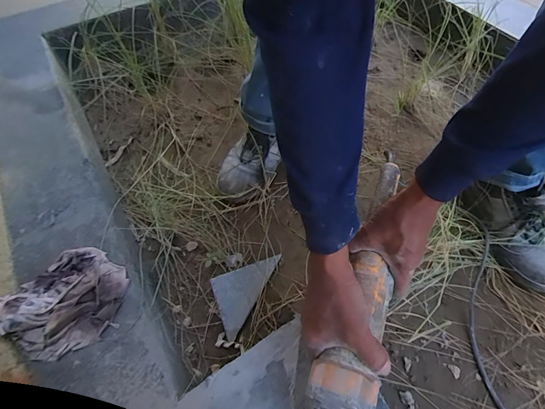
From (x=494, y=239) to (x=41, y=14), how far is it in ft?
4.271

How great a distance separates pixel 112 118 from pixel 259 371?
2.446 feet

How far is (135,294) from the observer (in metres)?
0.503

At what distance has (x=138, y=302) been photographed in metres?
0.495

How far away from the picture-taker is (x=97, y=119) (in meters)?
0.872

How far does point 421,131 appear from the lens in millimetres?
762

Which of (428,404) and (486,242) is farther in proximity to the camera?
(486,242)

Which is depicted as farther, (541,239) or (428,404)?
(541,239)

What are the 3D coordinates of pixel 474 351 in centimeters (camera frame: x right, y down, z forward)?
(33.2, 24.2, 49.6)

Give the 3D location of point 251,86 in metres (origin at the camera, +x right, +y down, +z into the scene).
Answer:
(-0.035, -0.215, 0.596)

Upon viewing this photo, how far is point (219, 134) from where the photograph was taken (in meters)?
0.829

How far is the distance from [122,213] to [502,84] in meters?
0.671

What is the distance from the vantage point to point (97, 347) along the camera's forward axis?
18.31 inches

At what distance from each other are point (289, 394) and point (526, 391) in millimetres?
376

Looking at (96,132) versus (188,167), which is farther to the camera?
(96,132)

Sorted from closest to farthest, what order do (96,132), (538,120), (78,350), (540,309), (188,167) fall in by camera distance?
(538,120)
(78,350)
(540,309)
(188,167)
(96,132)

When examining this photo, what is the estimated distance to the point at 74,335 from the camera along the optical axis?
47.1 cm

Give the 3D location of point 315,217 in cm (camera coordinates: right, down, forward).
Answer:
(4.3, 1.2, 30.7)

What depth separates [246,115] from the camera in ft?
2.151

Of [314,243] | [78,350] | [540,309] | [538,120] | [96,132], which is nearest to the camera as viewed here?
[538,120]

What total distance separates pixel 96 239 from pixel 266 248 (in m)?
0.280

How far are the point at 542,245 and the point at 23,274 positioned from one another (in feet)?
2.805

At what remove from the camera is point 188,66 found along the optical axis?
95.3 cm
